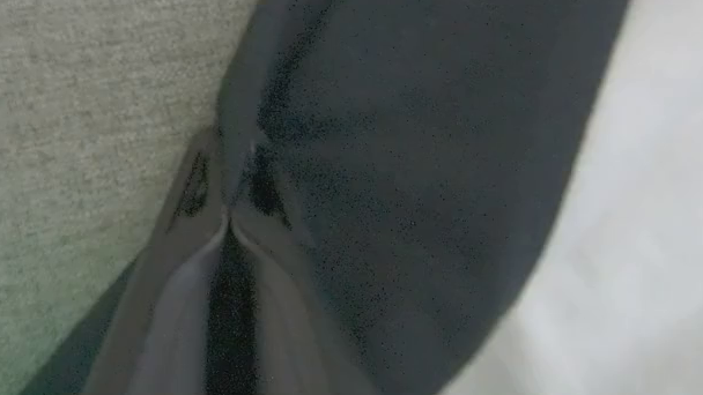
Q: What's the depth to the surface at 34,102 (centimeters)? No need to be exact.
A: 9 centimeters
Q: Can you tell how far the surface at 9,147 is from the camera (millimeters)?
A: 89 millimeters
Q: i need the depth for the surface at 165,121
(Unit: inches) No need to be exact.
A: 4 inches
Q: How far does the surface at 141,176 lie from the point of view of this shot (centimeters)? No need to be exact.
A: 9 centimeters
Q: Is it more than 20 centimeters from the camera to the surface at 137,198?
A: no
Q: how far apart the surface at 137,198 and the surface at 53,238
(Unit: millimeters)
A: 16 millimeters
